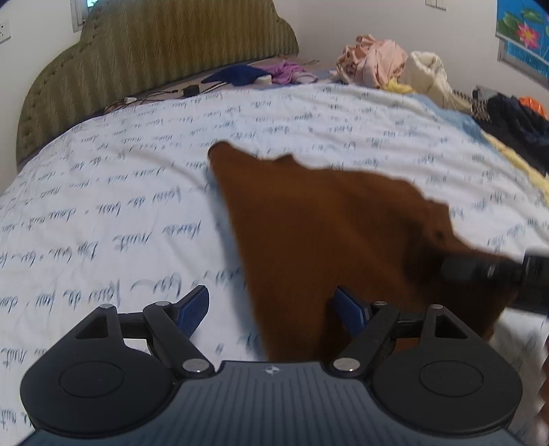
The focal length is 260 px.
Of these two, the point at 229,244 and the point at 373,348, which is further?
the point at 229,244

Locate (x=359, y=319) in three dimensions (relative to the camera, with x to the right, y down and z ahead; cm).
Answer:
(3.8, 4.0, 10.1)

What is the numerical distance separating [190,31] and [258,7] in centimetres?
64.9

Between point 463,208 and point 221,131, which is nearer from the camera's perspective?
point 463,208

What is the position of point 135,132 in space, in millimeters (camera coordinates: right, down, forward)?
(-268, -187, 431)

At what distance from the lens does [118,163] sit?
350 millimetres

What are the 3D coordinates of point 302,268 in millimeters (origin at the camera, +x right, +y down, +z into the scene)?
(23, 30, 184)

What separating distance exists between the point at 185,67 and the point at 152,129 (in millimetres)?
908

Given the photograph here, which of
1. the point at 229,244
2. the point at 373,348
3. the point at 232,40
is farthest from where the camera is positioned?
the point at 232,40

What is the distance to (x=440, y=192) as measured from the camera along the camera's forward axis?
11.88 inches

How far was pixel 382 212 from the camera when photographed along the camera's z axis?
0.726 ft

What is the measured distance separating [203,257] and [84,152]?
368 mm

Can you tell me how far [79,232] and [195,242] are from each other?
15.9cm

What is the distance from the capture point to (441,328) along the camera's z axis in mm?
79

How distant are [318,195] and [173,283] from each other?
0.515 feet

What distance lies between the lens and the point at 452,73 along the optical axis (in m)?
1.333

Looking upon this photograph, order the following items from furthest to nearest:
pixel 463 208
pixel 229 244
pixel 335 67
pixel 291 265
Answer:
1. pixel 335 67
2. pixel 463 208
3. pixel 229 244
4. pixel 291 265

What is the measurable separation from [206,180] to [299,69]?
36.19 inches

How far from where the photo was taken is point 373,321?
8.2cm

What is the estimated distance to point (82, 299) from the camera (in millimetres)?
190

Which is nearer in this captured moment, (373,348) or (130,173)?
(373,348)

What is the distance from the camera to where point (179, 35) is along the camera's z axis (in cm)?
93.4

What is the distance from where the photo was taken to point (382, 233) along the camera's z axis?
0.685 feet
